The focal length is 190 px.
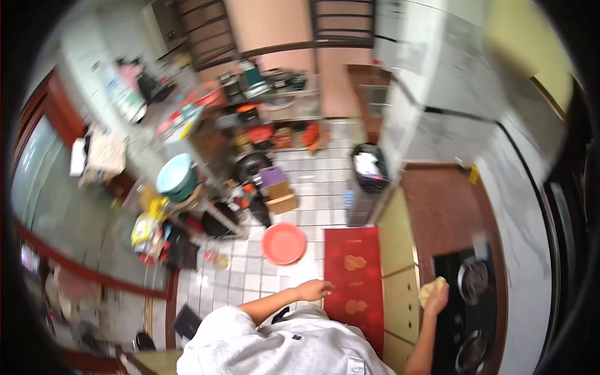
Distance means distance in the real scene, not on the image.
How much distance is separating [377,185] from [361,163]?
16.3cm

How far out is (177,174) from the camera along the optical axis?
0.921m

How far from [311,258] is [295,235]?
0.278 m

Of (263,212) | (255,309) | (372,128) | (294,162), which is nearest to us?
(255,309)

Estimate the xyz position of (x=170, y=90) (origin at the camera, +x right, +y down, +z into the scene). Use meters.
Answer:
(-1.086, -0.789, 1.122)

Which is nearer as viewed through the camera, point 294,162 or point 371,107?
point 371,107

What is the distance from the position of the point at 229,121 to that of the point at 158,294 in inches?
69.78

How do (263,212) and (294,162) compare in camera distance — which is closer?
(263,212)

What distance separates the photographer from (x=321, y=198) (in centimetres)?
178.1

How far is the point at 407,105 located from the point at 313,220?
1.188 metres

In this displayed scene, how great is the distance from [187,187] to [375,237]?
1372mm

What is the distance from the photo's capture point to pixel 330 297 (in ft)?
4.146

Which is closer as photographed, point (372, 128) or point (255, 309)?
point (255, 309)

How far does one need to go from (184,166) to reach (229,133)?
91.7cm

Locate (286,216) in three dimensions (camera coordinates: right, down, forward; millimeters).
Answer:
(-161, 249, 1631)

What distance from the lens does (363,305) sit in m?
1.178

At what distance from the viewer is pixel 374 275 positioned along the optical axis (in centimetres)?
130.8

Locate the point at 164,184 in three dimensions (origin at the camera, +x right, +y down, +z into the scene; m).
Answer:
(-0.827, -0.019, 0.912)

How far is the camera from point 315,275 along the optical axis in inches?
58.62

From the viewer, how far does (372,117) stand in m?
1.257

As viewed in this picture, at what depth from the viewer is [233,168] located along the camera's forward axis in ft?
6.294

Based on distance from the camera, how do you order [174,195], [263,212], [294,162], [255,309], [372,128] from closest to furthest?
[255,309]
[174,195]
[372,128]
[263,212]
[294,162]

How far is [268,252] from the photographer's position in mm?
1388
